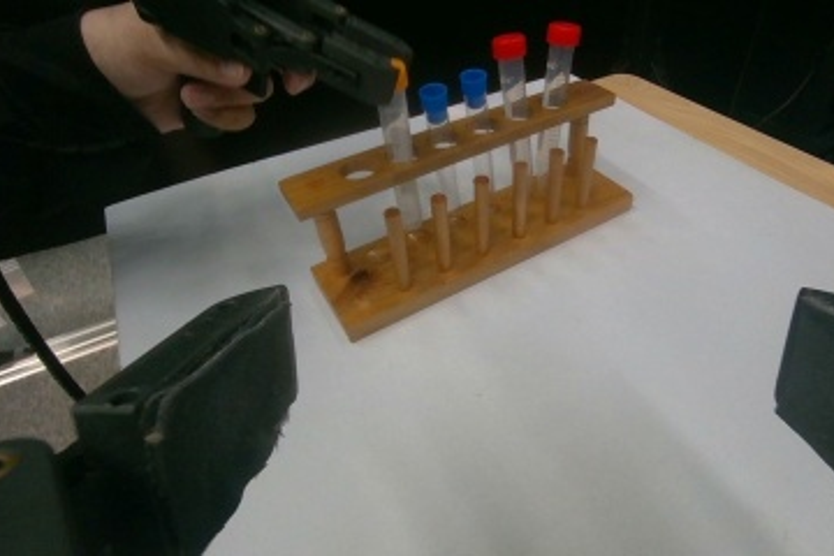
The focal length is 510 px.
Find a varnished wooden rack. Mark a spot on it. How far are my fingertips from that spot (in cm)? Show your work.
Where the fingertips would meet: pixel (522, 306), depth ≈ 11.2 cm
Varnished wooden rack: pixel (383, 279), depth ≈ 33.3 cm
Forward = object depth - fingertip depth = 33.3 - 11.2 = 22.1 cm
Right of the fingertips ≈ -7.5 cm
Down from the fingertips ≈ -0.5 cm
Total distance = √(forward² + right² + down²) = √(22.1² + (-7.5)² + (-0.5)²) = 23.3 cm
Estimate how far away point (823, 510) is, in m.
0.229
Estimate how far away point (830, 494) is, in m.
0.234
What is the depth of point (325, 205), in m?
0.283
